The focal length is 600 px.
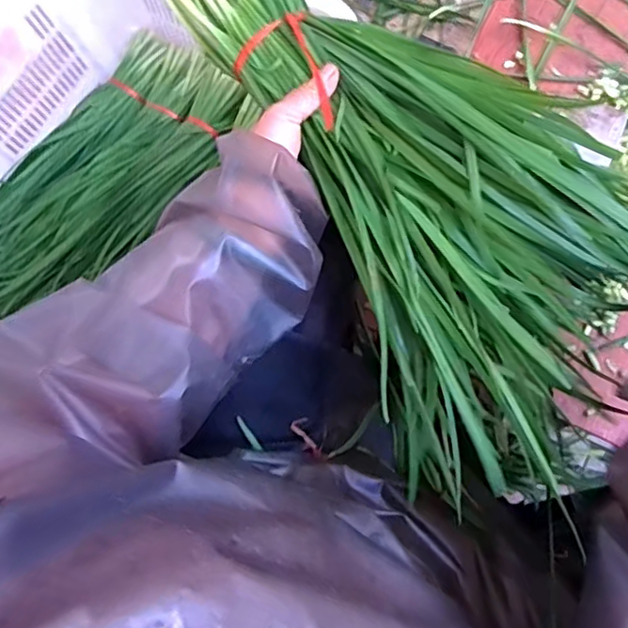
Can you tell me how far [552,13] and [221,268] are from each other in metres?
0.566

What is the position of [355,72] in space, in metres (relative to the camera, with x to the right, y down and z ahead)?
(0.033, -0.188, 0.461)

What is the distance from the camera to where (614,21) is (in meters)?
0.705

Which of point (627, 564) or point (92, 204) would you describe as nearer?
point (627, 564)

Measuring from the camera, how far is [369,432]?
0.657 metres

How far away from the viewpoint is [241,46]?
0.501m

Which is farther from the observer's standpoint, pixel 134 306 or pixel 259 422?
pixel 259 422

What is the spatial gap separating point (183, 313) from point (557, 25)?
594 millimetres

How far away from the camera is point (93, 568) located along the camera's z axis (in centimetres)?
28.6

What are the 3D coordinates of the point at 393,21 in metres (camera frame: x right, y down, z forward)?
(0.156, -0.573, 1.145)

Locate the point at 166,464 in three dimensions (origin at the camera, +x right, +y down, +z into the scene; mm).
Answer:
(-86, 88, 368)

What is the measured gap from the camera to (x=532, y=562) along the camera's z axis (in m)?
0.501

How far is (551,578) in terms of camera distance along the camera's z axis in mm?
486

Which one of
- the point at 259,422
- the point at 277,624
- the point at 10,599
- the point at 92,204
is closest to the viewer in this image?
the point at 10,599

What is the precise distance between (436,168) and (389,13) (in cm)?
86.2

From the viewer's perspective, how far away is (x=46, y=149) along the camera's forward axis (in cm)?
92.2

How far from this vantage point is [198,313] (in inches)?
17.00

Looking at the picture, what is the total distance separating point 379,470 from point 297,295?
258 millimetres

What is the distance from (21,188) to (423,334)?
71.8 cm

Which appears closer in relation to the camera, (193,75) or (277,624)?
(277,624)

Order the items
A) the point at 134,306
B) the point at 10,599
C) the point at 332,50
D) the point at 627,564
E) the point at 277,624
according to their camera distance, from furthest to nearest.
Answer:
the point at 332,50
the point at 134,306
the point at 627,564
the point at 277,624
the point at 10,599

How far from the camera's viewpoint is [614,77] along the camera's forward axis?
2.223 ft

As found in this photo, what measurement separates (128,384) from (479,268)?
25.8 centimetres
